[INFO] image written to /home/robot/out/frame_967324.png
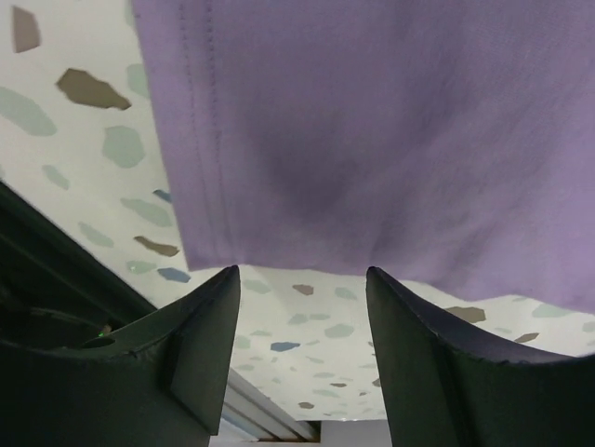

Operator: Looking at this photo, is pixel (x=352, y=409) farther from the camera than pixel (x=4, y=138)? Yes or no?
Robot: yes
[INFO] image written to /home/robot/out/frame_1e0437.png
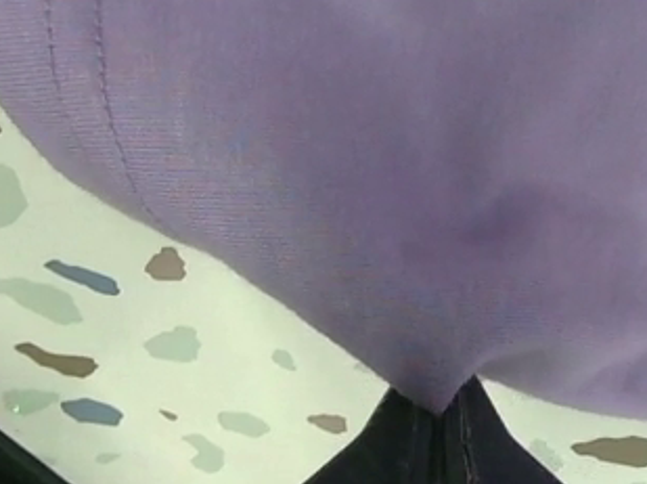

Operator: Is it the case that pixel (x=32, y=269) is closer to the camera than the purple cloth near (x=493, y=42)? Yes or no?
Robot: no
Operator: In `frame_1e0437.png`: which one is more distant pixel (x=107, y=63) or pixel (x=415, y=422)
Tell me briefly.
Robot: Pixel (x=107, y=63).
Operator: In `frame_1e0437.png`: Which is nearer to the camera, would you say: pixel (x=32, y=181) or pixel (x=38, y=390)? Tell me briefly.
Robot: pixel (x=32, y=181)
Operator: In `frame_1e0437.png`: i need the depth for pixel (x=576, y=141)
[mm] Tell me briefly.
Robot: 149 mm from the camera.
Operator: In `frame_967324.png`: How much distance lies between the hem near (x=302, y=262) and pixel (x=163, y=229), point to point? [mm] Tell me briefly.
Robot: ~61 mm
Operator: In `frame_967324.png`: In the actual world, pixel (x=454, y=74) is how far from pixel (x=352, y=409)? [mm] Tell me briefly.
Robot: Best guess: 302 mm.
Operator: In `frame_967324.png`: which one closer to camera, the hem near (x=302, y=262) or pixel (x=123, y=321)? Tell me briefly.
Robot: The hem near (x=302, y=262).
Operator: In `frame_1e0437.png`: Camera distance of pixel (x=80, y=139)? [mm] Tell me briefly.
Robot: I'd say 156 mm.
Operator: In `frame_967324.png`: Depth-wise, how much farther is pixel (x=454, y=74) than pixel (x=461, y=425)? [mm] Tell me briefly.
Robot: Approximately 31 mm.
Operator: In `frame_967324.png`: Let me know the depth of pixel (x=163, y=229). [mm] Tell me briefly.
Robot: About 154 mm.
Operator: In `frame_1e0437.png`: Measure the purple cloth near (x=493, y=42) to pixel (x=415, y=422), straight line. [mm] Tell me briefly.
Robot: It comes to 67 mm.
